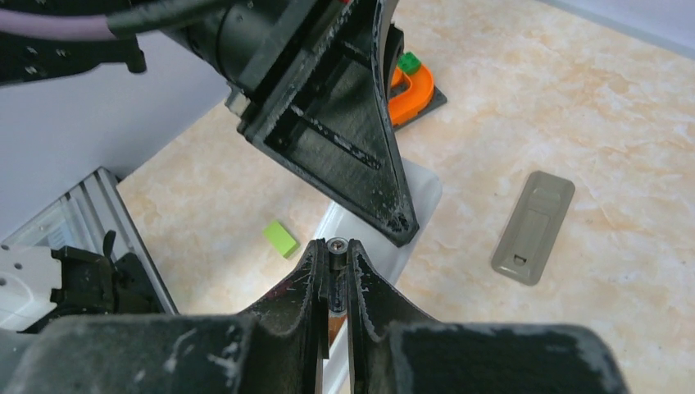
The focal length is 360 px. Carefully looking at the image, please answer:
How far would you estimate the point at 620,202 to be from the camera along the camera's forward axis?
1.278ft

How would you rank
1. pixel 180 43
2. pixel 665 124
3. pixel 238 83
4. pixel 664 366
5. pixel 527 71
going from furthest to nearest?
pixel 527 71, pixel 665 124, pixel 664 366, pixel 180 43, pixel 238 83

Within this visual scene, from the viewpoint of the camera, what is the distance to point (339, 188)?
16.4 centimetres

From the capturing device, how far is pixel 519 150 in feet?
1.465

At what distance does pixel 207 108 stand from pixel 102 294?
16.80 inches

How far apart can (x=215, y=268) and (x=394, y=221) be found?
1.273ft

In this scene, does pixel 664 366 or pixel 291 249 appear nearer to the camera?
pixel 664 366

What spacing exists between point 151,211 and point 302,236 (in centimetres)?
26.7

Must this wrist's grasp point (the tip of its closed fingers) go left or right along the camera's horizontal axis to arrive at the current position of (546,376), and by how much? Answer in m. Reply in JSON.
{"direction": "right", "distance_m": 0.021}

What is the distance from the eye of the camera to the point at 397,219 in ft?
0.525

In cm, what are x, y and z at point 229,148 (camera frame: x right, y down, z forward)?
(-19.1, -8.1, 57.3)

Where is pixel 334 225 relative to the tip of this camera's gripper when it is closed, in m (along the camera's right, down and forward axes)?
(-0.002, -0.008, 0.028)

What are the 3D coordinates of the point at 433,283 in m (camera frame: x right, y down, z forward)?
(0.097, 0.095, 0.401)

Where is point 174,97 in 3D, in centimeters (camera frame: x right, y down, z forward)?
(-31.5, -18.5, 63.9)

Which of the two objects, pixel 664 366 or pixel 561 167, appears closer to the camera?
pixel 664 366

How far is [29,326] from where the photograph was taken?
13.30 inches

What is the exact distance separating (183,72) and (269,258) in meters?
0.386

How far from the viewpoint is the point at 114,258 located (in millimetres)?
531

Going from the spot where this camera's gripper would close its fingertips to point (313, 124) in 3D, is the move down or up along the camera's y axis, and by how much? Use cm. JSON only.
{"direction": "up", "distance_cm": 5.4}

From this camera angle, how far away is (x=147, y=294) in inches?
18.70

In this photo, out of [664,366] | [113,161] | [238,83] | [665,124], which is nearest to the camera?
[238,83]

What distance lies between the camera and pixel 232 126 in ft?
1.949

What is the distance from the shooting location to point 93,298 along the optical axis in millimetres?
366

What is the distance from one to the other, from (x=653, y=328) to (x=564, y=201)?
142 mm

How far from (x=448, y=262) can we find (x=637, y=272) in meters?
0.186

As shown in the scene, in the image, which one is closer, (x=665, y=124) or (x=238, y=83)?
(x=238, y=83)

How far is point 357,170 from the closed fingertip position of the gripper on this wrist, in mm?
37
